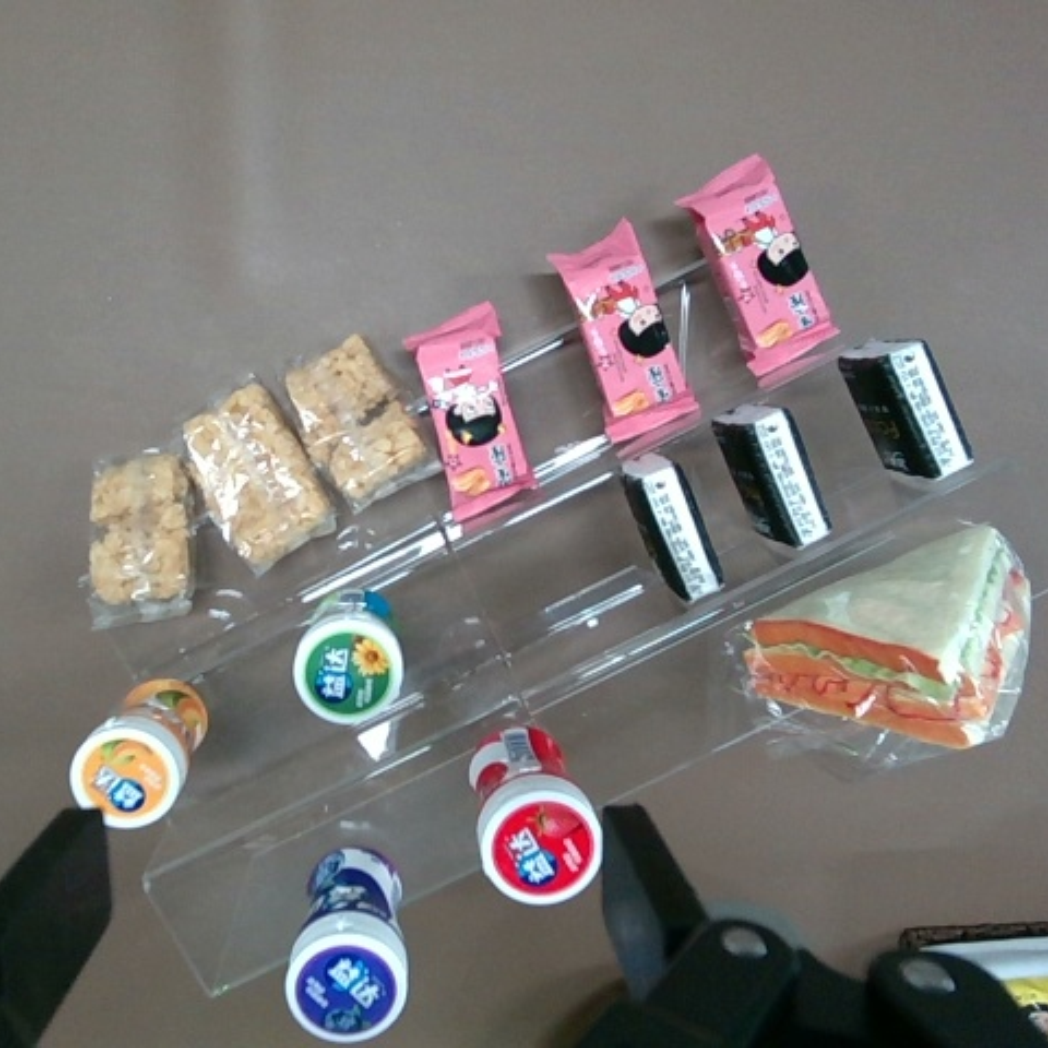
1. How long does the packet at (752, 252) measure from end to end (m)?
About 0.120 metres.
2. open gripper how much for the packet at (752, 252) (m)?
About 0.052 metres.
